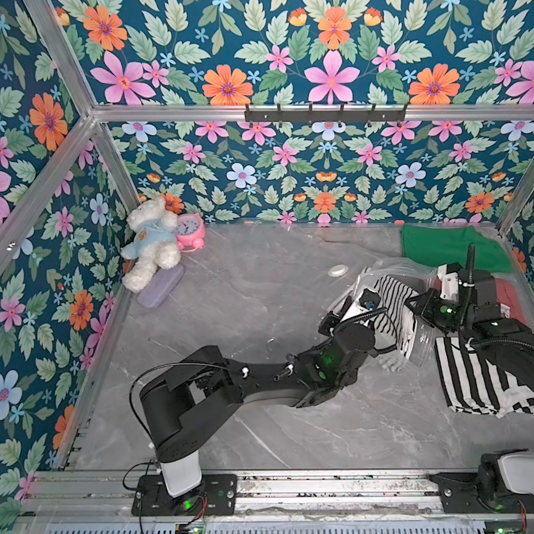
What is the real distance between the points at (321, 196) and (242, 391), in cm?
80.1
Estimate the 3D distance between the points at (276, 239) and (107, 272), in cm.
49.5
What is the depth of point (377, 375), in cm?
90.7
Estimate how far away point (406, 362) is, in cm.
87.1
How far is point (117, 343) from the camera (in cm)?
97.7
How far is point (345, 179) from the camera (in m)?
1.130
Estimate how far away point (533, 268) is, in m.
1.127
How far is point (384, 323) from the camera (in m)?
0.961
